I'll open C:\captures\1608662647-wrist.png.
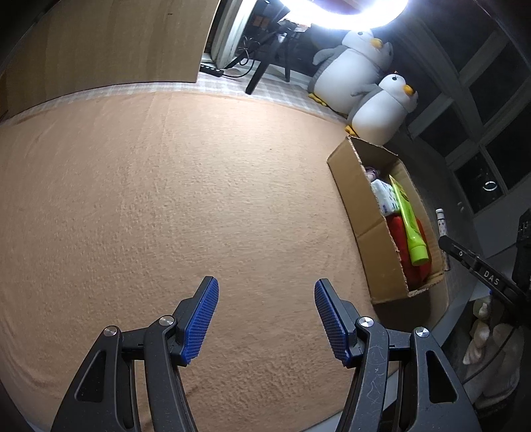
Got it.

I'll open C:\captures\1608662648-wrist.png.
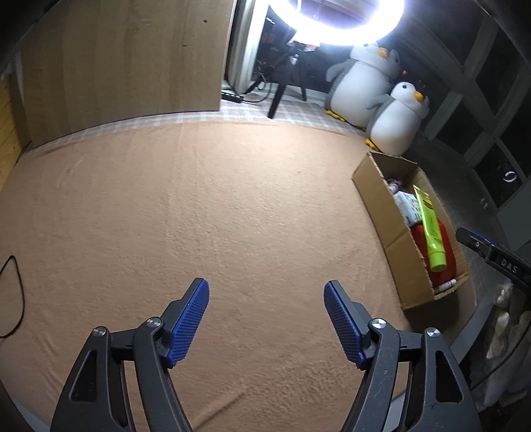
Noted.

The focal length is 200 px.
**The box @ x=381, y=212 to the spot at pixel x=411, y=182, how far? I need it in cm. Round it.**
18 centimetres

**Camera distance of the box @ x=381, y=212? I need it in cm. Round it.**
28 centimetres

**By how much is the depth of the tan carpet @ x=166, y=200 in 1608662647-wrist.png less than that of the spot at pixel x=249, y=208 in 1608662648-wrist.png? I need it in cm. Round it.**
6 centimetres

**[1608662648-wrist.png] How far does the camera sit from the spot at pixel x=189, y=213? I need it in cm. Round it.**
25 centimetres

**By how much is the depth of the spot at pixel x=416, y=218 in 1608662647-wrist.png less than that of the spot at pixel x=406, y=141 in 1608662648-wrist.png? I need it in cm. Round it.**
7 centimetres

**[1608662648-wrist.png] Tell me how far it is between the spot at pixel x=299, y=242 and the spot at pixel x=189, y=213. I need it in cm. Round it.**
14 centimetres

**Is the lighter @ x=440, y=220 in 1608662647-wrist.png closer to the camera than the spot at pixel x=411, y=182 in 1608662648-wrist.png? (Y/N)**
Y

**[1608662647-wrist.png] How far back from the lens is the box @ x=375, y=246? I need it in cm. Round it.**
25 centimetres

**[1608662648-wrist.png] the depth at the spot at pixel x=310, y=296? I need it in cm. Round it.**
22 centimetres

